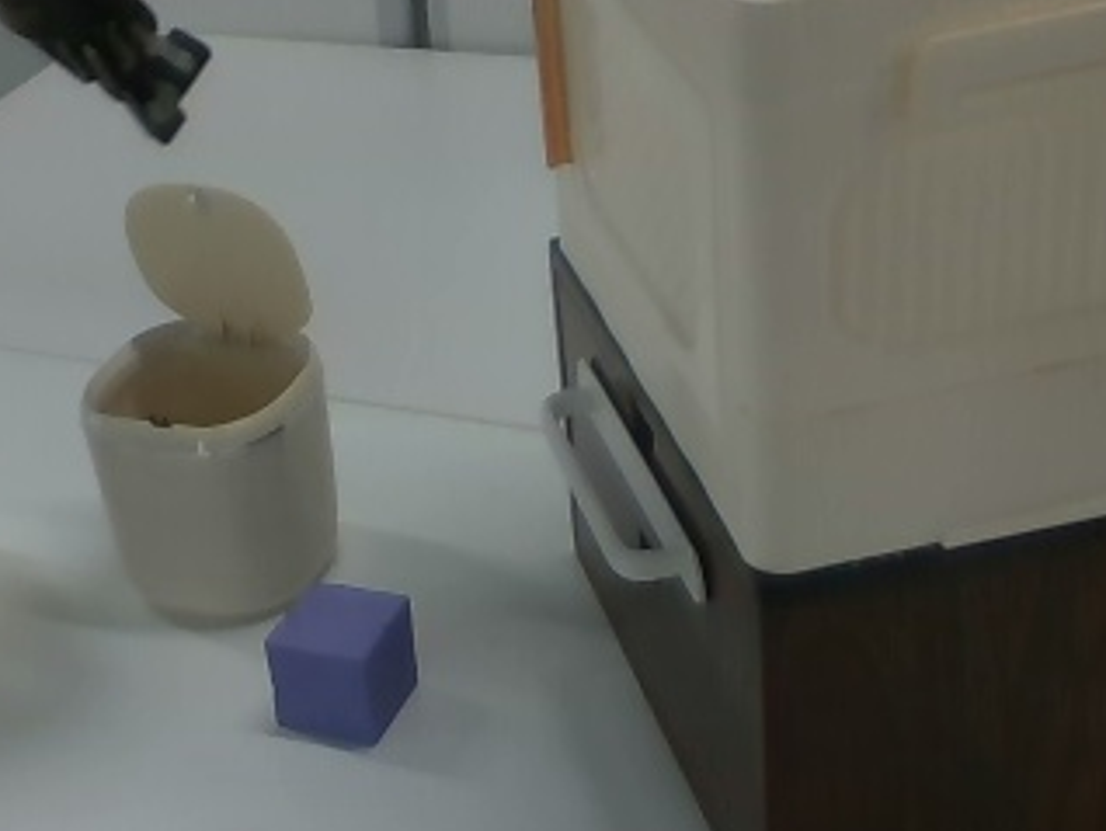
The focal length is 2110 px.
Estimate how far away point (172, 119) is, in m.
1.11
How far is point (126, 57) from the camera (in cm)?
103.4
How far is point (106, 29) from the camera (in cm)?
101.5
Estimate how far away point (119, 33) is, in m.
1.01
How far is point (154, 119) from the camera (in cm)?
110.8
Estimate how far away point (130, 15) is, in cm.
100.8
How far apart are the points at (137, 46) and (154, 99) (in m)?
0.05
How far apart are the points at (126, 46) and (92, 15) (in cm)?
3.2
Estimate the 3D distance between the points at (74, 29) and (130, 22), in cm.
3.0
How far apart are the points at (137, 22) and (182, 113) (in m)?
0.10
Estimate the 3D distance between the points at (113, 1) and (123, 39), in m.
0.02
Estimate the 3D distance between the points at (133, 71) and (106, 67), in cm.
2.0
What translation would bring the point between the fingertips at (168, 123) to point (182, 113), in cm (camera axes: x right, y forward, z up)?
0.9, -1.6, 0.2
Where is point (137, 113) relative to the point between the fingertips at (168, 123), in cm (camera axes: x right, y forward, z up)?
-1.4, -2.4, 0.1
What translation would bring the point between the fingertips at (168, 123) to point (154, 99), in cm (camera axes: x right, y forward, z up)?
-0.1, -6.7, 0.0
